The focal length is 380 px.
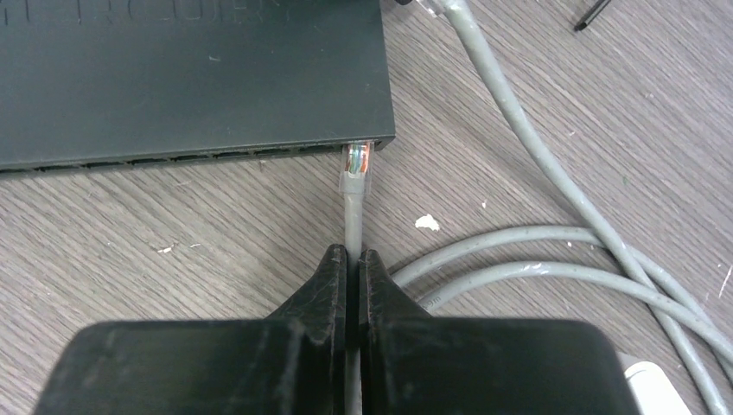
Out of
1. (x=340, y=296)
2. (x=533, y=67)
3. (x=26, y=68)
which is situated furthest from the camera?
(x=533, y=67)

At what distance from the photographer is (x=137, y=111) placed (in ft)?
0.41

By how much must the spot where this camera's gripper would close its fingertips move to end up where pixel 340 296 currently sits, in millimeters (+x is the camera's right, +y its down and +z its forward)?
(-3, 3, -55)

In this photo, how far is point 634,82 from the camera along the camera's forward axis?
0.18 meters

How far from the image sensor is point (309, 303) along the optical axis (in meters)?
0.09

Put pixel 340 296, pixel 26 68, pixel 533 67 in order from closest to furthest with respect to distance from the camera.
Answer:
pixel 340 296, pixel 26 68, pixel 533 67

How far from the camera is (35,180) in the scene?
0.14 metres

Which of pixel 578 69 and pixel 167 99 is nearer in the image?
pixel 167 99

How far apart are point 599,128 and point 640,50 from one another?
1.90 inches

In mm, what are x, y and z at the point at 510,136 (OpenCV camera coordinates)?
(67, -34, 168)

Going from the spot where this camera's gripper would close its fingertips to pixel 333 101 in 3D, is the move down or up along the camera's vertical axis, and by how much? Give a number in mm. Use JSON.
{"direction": "up", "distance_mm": 58}

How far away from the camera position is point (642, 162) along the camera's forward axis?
0.18m

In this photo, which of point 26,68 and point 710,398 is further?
point 710,398

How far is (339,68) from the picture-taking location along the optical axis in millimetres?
135

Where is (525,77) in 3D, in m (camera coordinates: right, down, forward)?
(0.076, -0.062, 0.171)

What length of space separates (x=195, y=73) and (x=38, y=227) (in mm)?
82

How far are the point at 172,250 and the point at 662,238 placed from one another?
22.0cm

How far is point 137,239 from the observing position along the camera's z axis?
0.461 ft

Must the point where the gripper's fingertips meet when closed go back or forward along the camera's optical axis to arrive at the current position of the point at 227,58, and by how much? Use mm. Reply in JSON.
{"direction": "back", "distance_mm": 19}

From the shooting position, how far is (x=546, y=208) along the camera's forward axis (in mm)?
169

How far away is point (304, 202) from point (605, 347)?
127 millimetres

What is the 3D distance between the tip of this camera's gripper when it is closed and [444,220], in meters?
0.04

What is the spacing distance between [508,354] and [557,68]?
18.1cm

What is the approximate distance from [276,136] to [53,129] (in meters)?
0.07

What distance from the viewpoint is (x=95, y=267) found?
0.451 ft

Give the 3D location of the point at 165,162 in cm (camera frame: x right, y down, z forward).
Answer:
(-7.6, -1.9, 14.3)

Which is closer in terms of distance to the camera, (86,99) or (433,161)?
(86,99)
